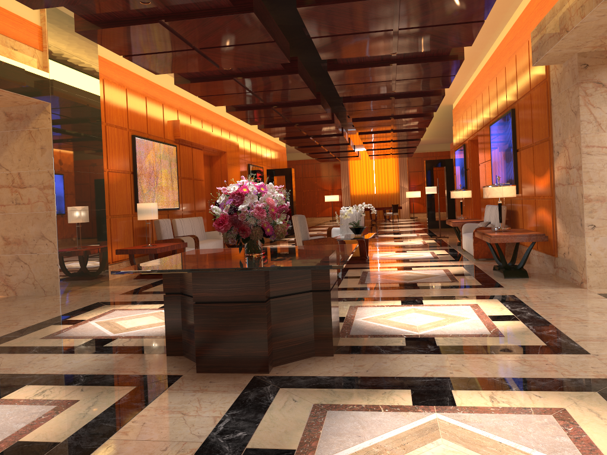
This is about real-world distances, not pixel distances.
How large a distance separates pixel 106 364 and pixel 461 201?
30.6ft

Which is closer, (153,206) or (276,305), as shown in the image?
(276,305)

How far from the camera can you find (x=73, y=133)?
7.99 meters

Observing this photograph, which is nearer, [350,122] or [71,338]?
[71,338]

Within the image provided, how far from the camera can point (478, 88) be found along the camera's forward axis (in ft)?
40.9

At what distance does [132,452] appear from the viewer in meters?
2.50

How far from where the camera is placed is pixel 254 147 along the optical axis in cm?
1898

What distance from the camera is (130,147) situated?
983cm

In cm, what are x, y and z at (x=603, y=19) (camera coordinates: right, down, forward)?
(280, -175, 491)

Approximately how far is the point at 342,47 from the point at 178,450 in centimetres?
597

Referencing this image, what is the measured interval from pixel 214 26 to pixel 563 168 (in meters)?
4.70

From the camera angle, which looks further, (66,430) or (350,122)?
(350,122)

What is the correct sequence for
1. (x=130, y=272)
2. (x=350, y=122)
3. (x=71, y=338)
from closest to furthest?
(x=130, y=272) → (x=71, y=338) → (x=350, y=122)

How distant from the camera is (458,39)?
719 cm

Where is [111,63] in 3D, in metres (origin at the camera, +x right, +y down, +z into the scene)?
(-3.42, -2.55, 9.36)

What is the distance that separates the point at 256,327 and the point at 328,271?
69 centimetres

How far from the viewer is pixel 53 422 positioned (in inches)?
114

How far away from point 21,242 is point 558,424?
24.0 feet

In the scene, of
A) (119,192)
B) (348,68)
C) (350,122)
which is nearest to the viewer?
(348,68)

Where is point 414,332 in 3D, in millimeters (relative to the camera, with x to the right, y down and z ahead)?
(949, 1077, 4483)

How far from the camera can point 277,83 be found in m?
9.25

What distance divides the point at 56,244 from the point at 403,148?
17.3 metres

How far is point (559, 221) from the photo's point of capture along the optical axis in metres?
6.97
